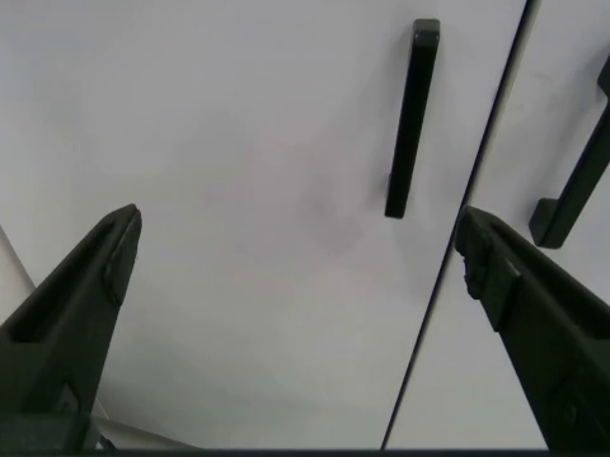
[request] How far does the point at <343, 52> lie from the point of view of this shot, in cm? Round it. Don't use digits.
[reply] twenty centimetres
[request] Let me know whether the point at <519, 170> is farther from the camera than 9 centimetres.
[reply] yes
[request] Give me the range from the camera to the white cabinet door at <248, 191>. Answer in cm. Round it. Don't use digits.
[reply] twenty-seven centimetres
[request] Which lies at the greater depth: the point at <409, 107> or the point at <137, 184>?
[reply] the point at <137, 184>
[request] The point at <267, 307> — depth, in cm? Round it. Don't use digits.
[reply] thirty-three centimetres
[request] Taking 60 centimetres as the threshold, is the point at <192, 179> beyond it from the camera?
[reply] no
